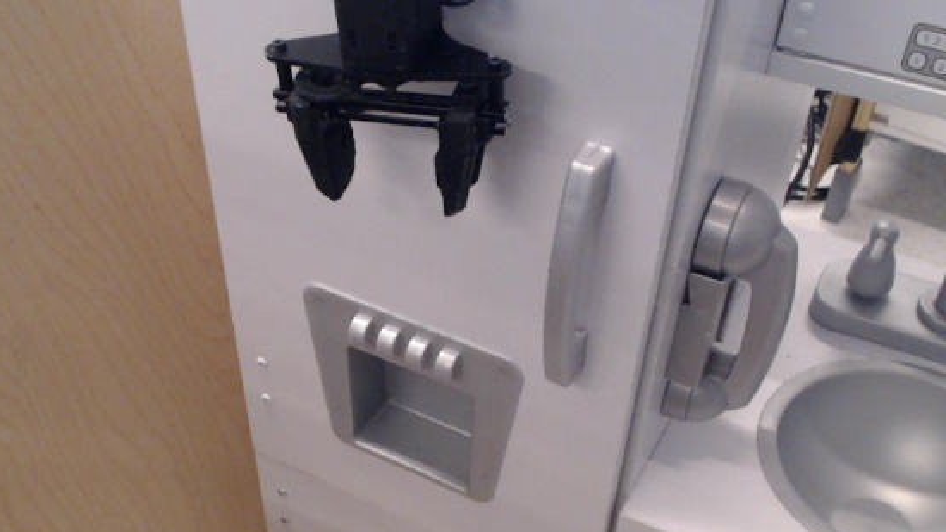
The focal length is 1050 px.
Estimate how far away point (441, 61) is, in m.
0.420
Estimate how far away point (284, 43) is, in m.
0.441
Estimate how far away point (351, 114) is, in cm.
44.6
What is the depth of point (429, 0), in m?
0.422
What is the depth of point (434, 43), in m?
0.429
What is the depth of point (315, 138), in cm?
45.0
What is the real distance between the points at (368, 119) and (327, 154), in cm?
2.4
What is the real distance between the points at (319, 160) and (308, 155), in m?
0.005
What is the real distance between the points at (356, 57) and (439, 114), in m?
0.041
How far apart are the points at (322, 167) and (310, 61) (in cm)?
4.9
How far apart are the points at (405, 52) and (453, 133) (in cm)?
3.7
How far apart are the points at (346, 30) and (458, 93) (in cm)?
5.1
